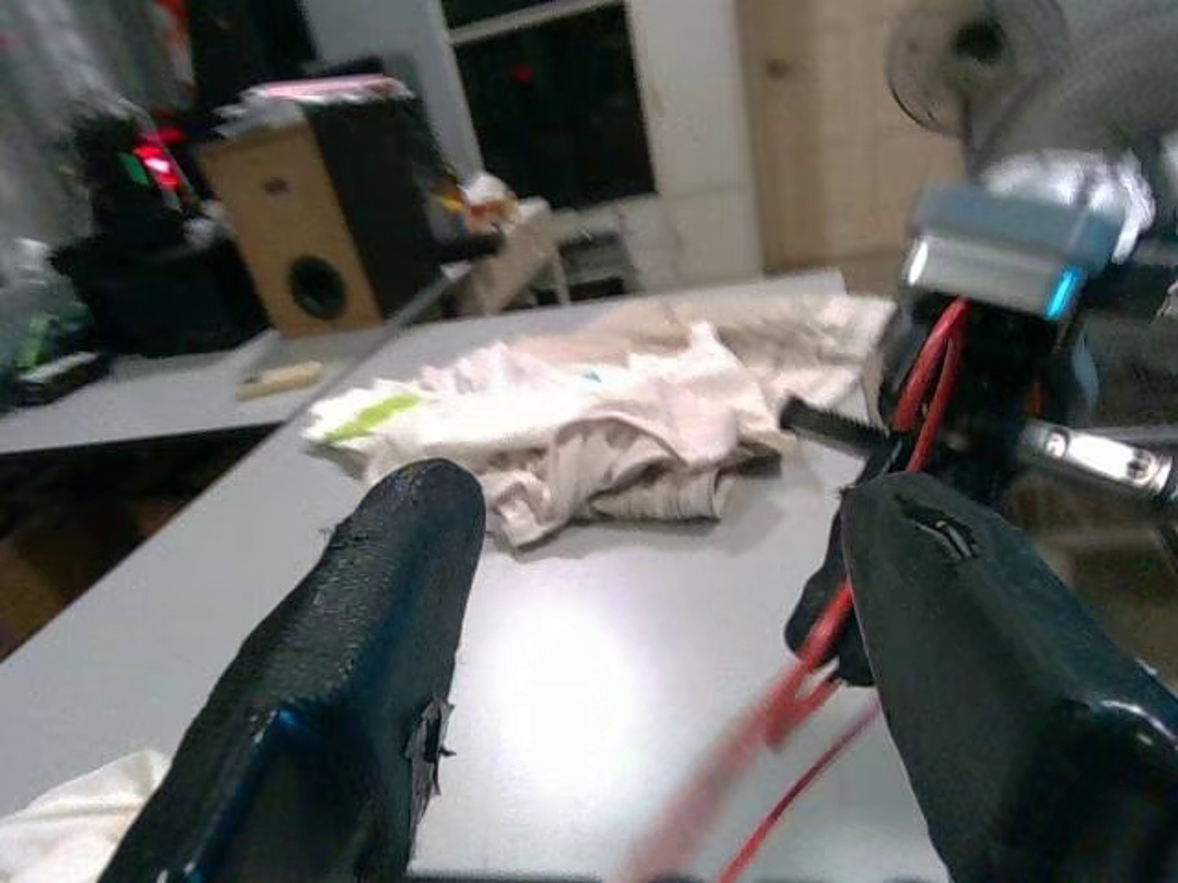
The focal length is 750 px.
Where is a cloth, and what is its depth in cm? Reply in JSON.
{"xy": [623, 418], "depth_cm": 59.9}
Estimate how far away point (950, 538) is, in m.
0.078
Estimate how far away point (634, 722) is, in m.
0.437
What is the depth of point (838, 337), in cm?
76.2
